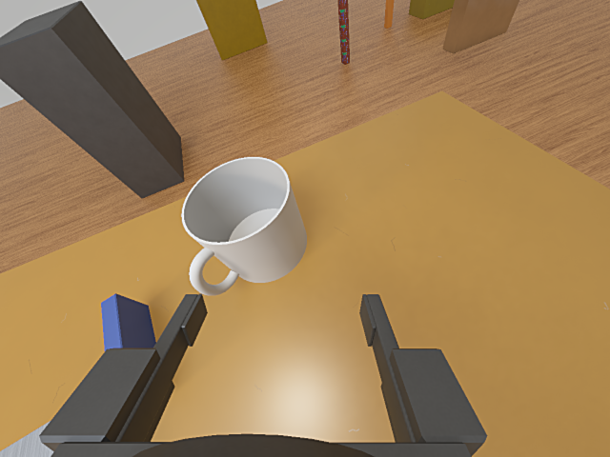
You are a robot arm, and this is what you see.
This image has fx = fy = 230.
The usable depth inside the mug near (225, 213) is 8.0 cm.
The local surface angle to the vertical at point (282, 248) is 1 degree.
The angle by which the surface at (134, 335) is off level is 90 degrees.
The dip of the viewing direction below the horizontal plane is 55 degrees.
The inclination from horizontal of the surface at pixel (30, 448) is 0 degrees.
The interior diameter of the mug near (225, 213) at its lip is 9.6 cm.
